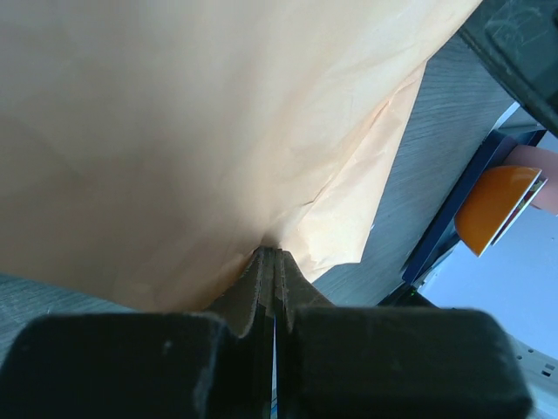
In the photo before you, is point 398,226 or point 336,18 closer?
point 336,18

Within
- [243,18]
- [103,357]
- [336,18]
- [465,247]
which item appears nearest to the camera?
[103,357]

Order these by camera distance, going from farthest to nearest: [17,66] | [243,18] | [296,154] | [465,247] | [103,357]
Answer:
[465,247] → [296,154] → [243,18] → [17,66] → [103,357]

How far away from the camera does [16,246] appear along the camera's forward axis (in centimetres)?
7.4

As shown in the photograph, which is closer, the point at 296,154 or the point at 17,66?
the point at 17,66

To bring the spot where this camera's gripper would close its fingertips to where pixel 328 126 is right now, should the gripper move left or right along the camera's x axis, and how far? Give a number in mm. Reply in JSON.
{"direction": "right", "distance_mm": 22}

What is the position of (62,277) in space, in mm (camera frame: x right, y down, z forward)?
(-56, 17, 87)

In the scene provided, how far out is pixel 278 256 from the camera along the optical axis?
0.13m

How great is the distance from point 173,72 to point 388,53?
0.289 feet

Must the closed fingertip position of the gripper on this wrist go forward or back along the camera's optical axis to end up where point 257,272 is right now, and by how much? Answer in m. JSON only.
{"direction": "back", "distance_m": 0.041}

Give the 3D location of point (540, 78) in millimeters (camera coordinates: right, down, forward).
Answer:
(109, -56, 142)

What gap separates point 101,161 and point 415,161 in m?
0.20

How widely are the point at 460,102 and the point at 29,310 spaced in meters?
0.25

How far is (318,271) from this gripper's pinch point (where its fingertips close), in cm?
5.4

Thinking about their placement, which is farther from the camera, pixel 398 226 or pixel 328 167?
pixel 398 226

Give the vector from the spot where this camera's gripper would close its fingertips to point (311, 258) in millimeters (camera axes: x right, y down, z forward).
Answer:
(20, 7, 34)

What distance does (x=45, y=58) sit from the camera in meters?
0.06

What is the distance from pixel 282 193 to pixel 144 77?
7.2cm

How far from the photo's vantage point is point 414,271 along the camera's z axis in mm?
426

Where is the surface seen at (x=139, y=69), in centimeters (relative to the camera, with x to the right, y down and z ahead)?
(-3.0, -3.1, 7.3)

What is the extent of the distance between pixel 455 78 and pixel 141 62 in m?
0.18

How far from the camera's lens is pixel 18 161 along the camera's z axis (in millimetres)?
67

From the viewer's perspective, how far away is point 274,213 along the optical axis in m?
0.14

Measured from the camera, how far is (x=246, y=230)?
5.19 inches

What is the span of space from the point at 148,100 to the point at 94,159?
0.71 inches

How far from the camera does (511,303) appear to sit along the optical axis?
71.6 cm

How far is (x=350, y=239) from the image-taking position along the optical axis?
199 millimetres
